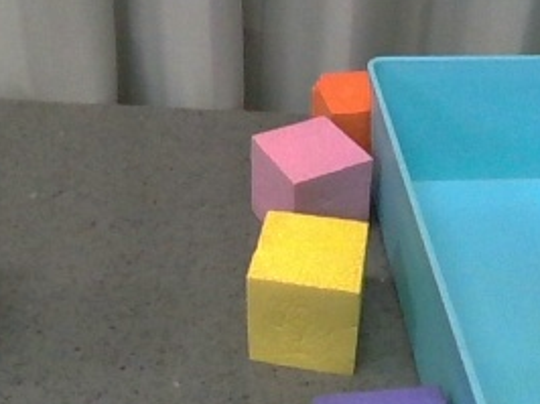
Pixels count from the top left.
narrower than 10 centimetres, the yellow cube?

yes

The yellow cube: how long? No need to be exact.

8 centimetres

